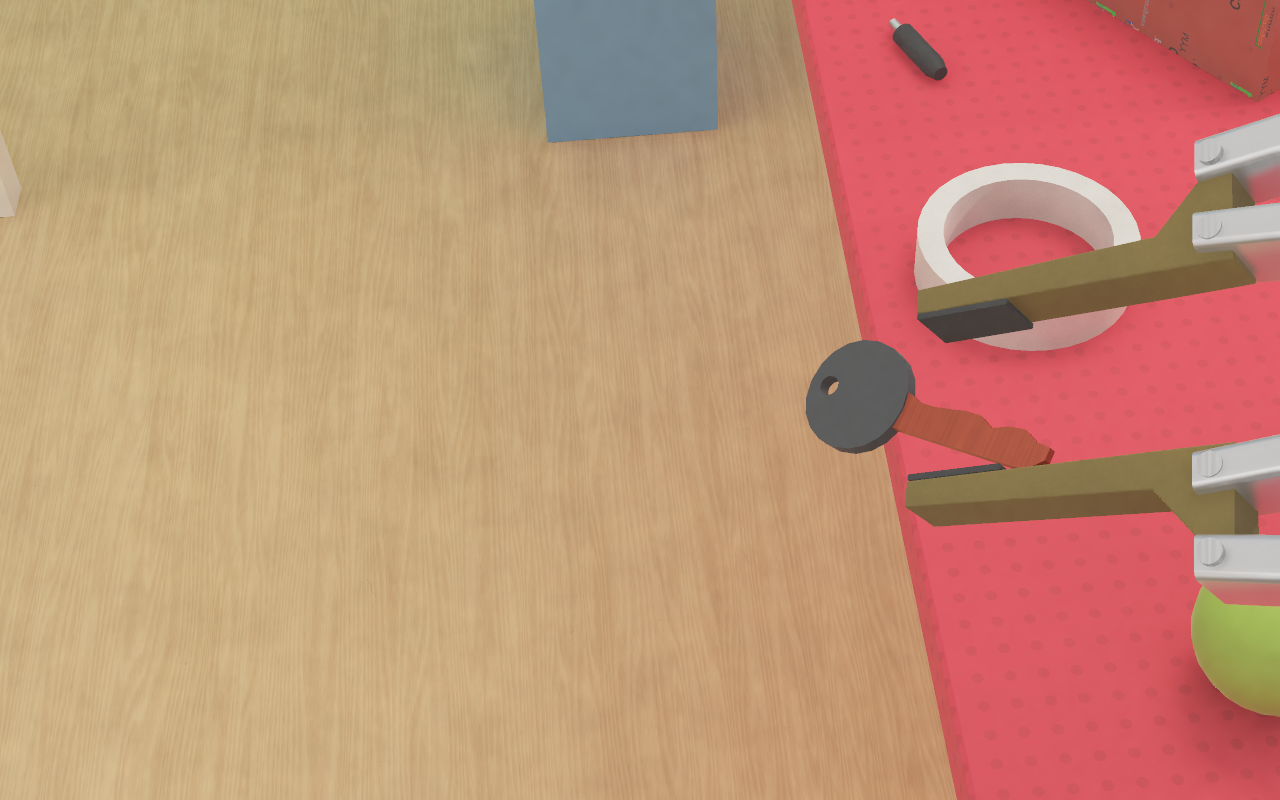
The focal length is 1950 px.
- So how far is the key seen at column 893, row 408 from the plug seen at column 918, row 50 (cm)?
- 65.8 cm
- Along the viewing direction, how far away is the key seen at column 893, row 408 (cm)?
- 36.9 cm
- Of the spot at column 828, row 239 and the plug seen at column 918, row 50, which has the smaller depth?
- The plug seen at column 918, row 50
